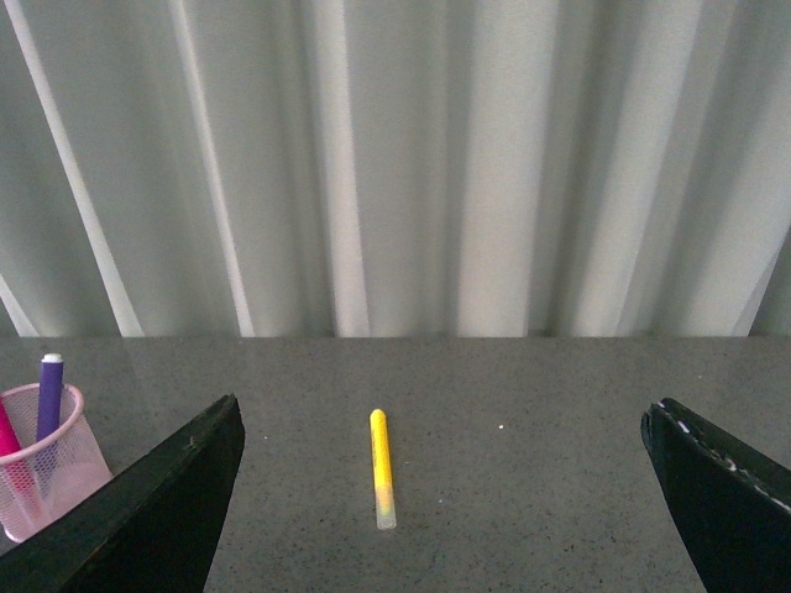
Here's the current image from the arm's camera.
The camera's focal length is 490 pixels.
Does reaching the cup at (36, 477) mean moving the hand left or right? left
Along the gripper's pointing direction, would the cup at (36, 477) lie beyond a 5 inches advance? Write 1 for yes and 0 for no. 1
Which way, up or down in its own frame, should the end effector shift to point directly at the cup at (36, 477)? down
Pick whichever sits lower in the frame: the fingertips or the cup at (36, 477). the cup at (36, 477)
